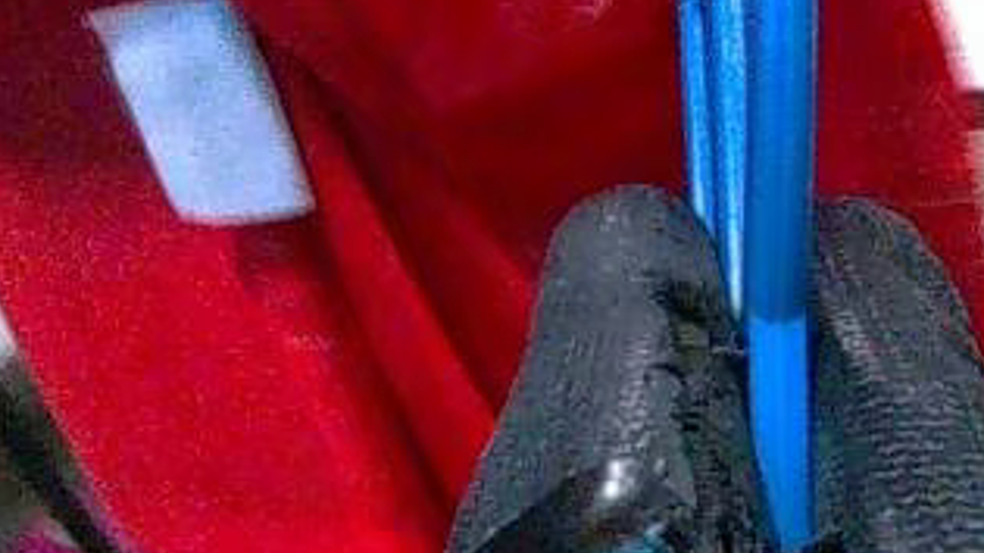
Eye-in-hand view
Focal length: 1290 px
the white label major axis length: 28 millimetres
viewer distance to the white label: 146 millimetres
